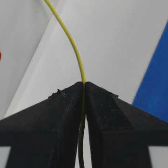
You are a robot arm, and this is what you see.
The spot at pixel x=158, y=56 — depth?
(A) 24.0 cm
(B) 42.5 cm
(A) 24.0 cm
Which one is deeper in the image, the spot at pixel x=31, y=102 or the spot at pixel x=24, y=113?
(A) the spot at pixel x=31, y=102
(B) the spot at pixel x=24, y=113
(A) the spot at pixel x=31, y=102
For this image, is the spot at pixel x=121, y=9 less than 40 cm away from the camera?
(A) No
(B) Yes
(B) Yes
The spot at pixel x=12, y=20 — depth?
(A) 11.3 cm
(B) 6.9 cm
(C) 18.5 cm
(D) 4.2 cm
(C) 18.5 cm
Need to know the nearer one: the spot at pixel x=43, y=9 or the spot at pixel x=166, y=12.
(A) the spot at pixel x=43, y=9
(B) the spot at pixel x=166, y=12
(A) the spot at pixel x=43, y=9
